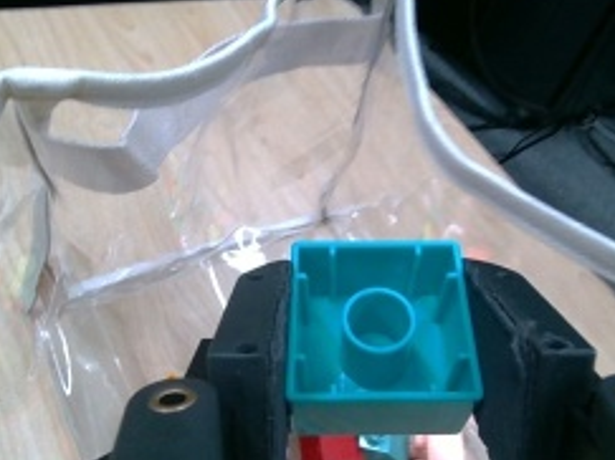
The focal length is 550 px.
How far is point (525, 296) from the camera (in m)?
0.086
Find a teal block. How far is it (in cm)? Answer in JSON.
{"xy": [380, 322], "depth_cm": 9.7}
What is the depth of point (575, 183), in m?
1.585
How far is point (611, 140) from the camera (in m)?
1.766
